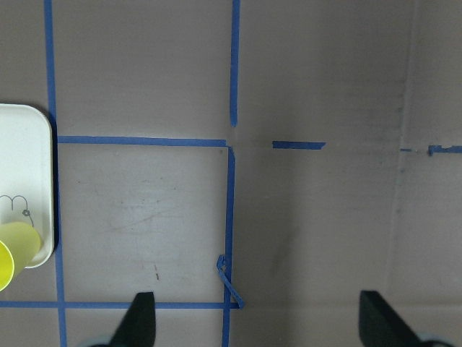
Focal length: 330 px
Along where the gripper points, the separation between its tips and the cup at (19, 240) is 25 centimeters.
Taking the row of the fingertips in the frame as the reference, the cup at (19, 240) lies above it.
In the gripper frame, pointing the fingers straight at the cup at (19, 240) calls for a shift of 28 centimeters left and 5 centimeters down.
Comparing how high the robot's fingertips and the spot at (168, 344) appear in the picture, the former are higher.
